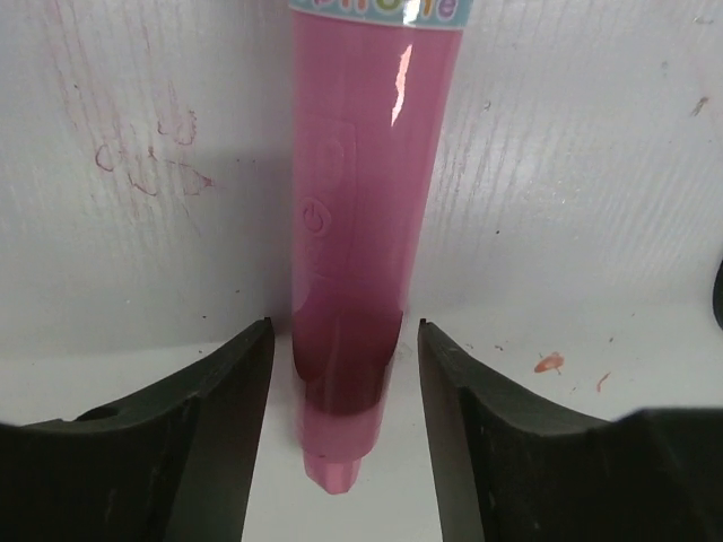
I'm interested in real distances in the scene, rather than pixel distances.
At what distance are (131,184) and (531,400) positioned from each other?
11.3cm

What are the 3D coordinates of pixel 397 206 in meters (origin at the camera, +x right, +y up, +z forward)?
(0.007, 0.016, 0.101)

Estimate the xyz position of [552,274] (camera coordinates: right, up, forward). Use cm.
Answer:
(6.9, 0.1, 16.2)

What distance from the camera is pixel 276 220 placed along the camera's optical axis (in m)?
0.133

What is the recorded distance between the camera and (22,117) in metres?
0.108

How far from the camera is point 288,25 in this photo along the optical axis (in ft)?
0.350

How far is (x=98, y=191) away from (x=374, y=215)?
0.078 m

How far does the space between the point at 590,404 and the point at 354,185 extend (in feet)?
0.577

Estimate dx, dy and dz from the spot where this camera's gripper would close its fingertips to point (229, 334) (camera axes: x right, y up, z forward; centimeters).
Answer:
(-4.0, -0.1, 0.3)

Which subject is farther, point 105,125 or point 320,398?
point 320,398

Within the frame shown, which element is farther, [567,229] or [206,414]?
[567,229]

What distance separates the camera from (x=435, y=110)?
3.75 inches

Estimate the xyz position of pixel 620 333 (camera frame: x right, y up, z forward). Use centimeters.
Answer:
(10.8, -2.4, 18.5)

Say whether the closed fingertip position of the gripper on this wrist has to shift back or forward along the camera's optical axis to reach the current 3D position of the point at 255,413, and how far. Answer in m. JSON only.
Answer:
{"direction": "back", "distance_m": 0.023}

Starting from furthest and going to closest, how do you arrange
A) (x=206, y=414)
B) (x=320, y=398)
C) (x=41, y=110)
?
(x=320, y=398) > (x=41, y=110) > (x=206, y=414)

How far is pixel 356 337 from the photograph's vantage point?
12.0 cm

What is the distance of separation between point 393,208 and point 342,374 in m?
0.053

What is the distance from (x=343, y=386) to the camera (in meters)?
0.130

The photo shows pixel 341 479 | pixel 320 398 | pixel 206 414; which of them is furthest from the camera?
pixel 341 479

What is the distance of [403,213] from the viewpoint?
103mm

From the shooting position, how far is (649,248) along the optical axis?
0.534 ft

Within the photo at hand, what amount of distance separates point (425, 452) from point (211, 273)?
0.432 ft

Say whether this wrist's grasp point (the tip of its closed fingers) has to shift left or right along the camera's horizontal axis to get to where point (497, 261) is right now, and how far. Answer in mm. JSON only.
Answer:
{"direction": "right", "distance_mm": 53}

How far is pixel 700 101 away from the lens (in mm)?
135

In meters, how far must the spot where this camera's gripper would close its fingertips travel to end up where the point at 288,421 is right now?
0.057

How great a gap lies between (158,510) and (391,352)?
0.077 metres

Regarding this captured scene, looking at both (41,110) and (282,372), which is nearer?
(41,110)
